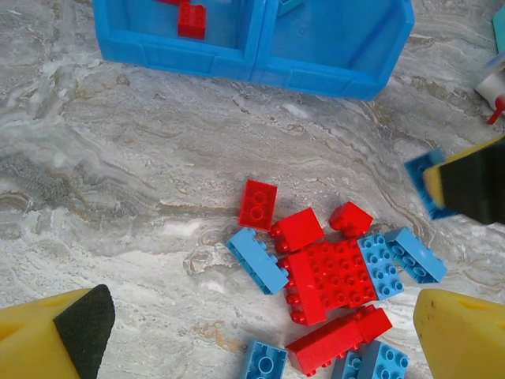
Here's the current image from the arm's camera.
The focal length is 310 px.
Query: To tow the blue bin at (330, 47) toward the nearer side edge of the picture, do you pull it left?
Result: no
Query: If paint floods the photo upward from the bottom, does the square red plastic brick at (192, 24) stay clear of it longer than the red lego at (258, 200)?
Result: yes
